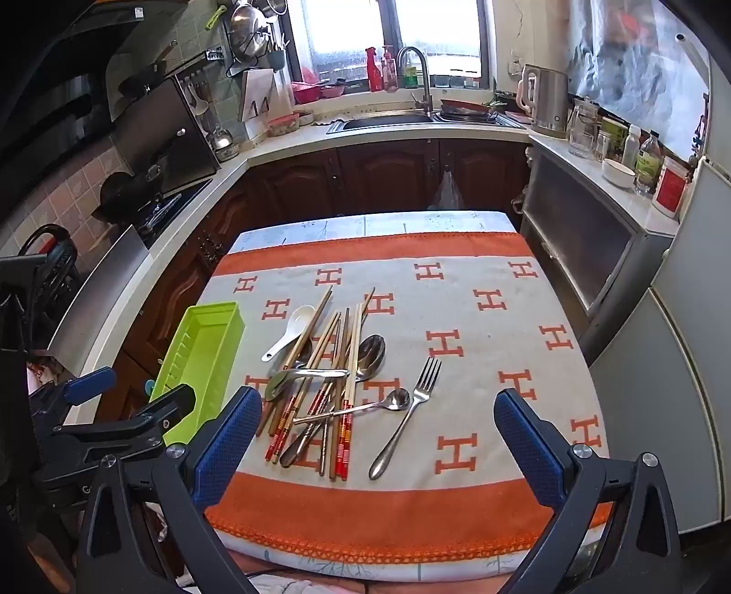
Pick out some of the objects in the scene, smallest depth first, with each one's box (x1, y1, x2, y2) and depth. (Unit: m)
wooden chopstick: [265, 311, 340, 463], 0.296 m
metal spoon: [292, 388, 411, 424], 0.324 m
wooden chopstick: [256, 286, 332, 437], 0.332 m
wooden chopstick: [336, 303, 363, 480], 0.336 m
silver fork: [369, 357, 441, 480], 0.341 m
metal spoon: [265, 368, 349, 402], 0.342 m
metal spoon: [279, 335, 386, 468], 0.362 m
green plastic tray: [151, 302, 244, 444], 0.410 m
white ceramic spoon: [261, 305, 315, 362], 0.431 m
silver faucet: [396, 46, 433, 116], 1.054 m
glass jar: [431, 74, 450, 88], 1.082 m

